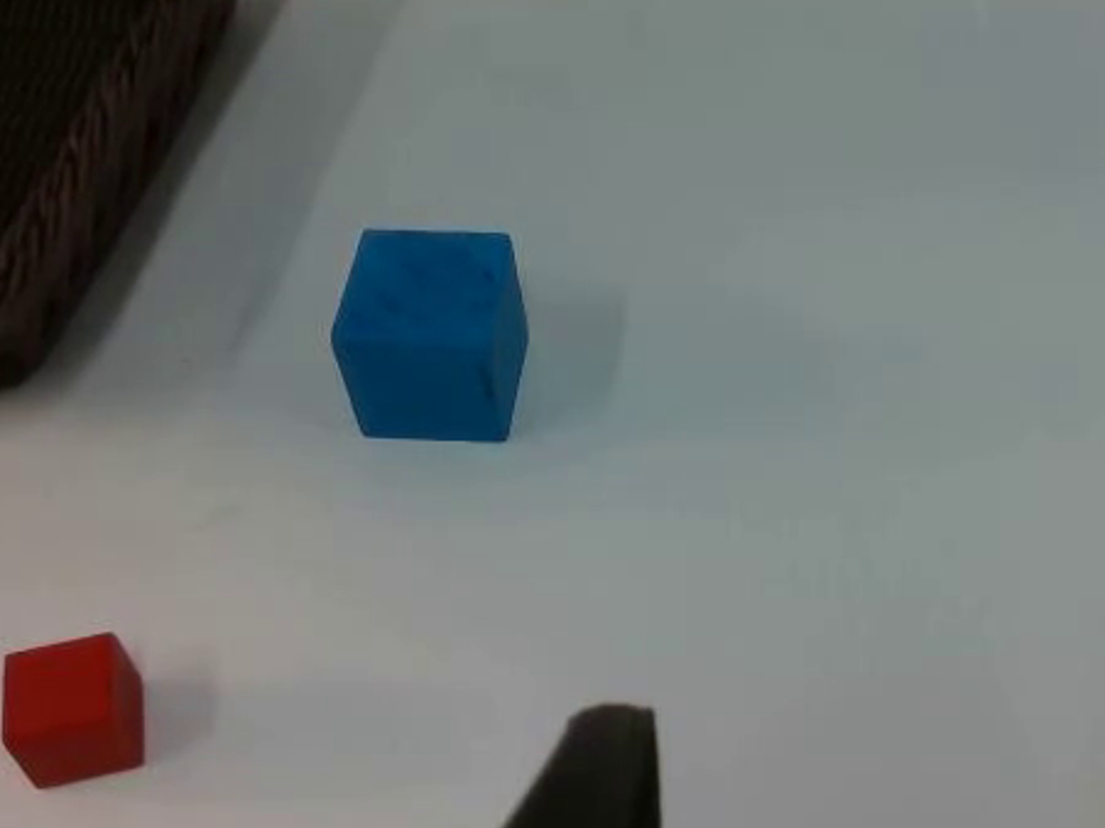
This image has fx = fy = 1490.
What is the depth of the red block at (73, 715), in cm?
41.3
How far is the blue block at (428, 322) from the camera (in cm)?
49.4
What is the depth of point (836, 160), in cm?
58.9
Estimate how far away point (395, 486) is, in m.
0.487
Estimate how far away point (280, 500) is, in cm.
48.4
